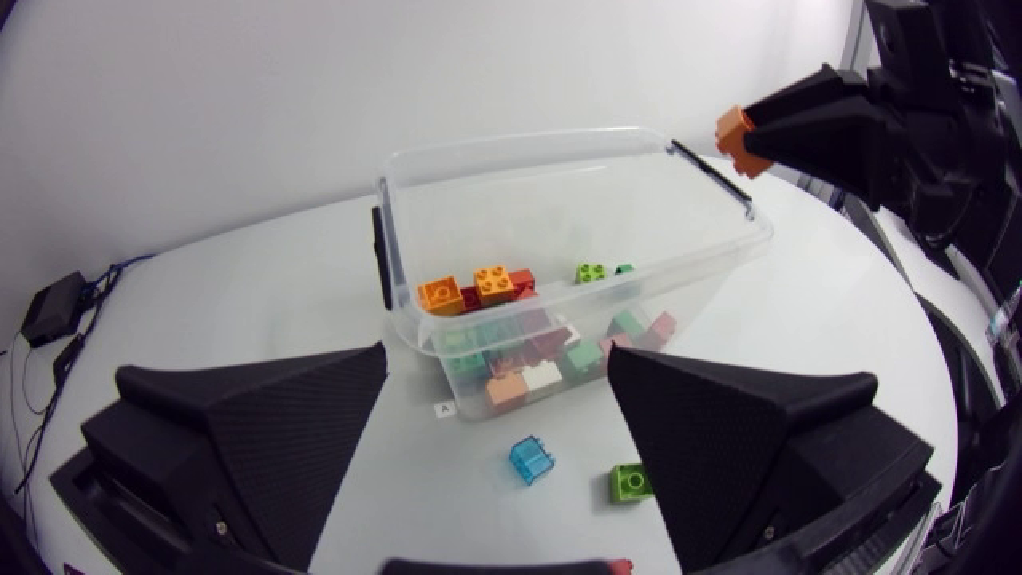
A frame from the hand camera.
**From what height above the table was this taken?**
The camera is at 31 centimeters.

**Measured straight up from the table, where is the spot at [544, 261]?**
Its height is 4 centimeters.

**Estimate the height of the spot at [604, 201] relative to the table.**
It's 10 centimeters up.

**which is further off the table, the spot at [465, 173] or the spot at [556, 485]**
It's the spot at [465, 173].

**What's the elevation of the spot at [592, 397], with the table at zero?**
Its height is 0 centimeters.

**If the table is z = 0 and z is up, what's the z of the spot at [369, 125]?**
Its height is 11 centimeters.

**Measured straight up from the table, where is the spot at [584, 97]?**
Its height is 12 centimeters.

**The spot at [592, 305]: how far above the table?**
It's 17 centimeters up.

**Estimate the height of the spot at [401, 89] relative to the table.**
It's 16 centimeters up.

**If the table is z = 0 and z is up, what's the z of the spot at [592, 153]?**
It's 16 centimeters up.

